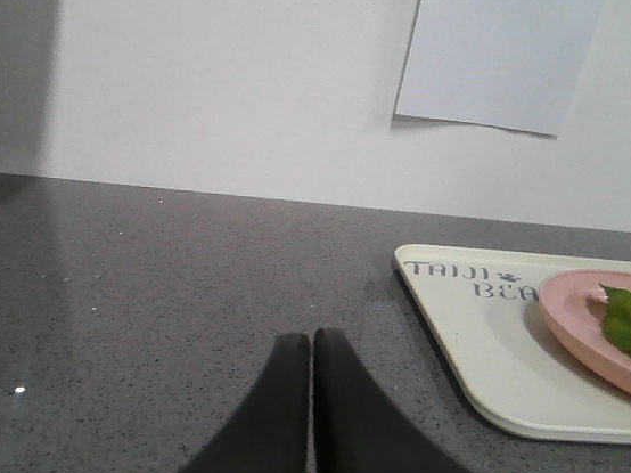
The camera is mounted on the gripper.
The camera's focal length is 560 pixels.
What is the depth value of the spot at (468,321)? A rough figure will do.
Its depth is about 43 cm.

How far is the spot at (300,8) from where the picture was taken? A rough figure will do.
Estimated at 62 cm.

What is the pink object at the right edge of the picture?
A plate or shallow dish

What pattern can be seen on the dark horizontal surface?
The dark surface is speckled with small, light flecks.

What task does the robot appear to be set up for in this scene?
Possibly handling food on a tabletop

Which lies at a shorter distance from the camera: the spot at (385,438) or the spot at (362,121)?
The spot at (385,438) sits closer.

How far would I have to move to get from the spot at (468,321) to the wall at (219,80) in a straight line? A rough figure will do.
Approximately 39 cm.

